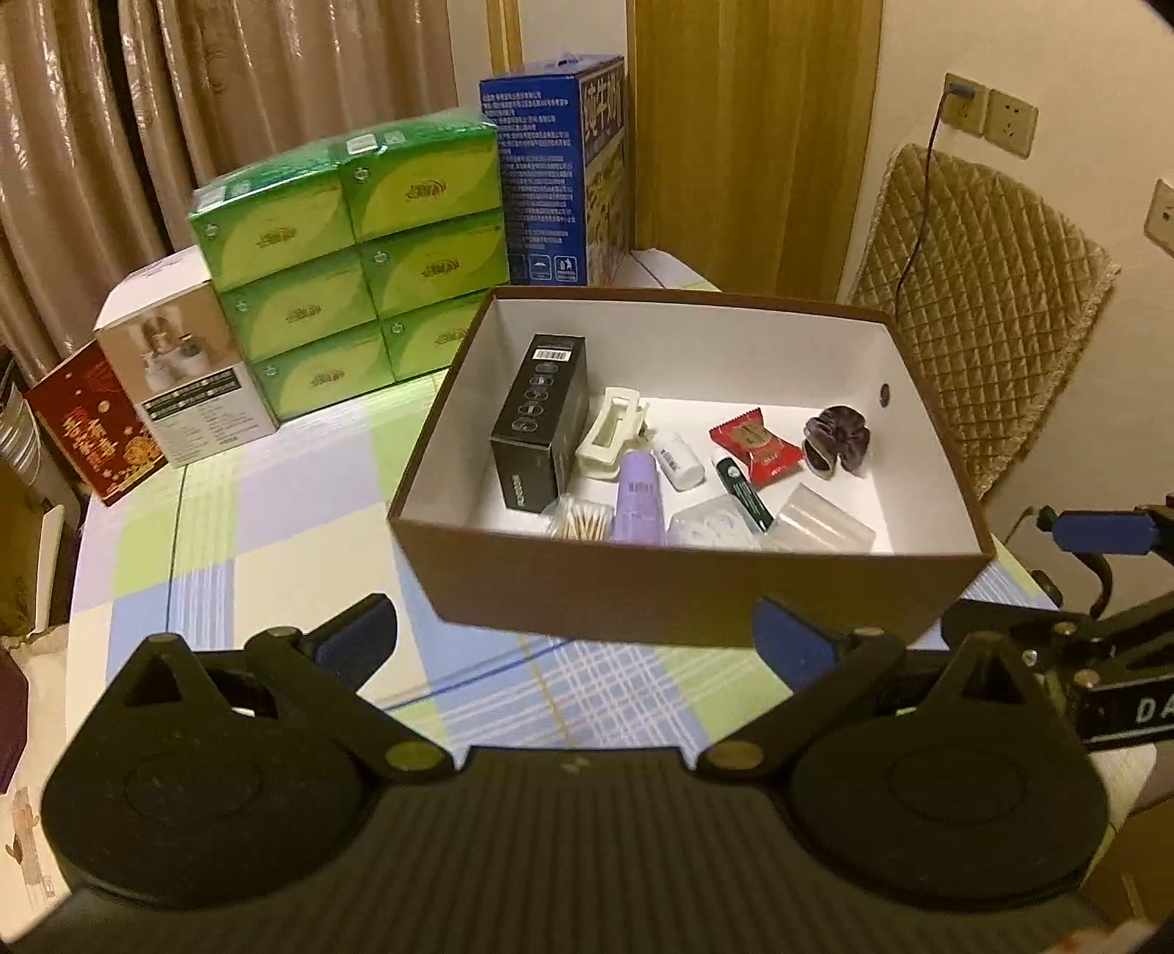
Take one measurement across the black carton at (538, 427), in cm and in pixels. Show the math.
Real span ≈ 14.3 cm
Edges: (515, 508), (565, 336)
Span in the image = √((565 − 515)² + (508 − 336)²) = 179 px
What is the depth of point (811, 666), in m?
0.10
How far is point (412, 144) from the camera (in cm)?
36.7
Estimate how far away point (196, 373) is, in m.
0.41
